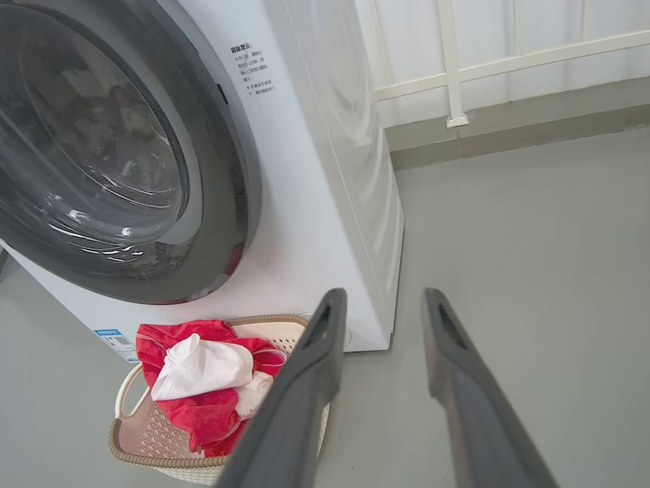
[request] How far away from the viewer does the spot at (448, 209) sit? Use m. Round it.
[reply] 0.98
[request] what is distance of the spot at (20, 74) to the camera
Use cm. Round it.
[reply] 48
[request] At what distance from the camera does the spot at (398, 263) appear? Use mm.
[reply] 806
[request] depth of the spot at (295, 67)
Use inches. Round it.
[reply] 15
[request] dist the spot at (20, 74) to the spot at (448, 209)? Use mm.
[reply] 890
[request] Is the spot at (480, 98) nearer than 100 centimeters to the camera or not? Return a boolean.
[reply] False
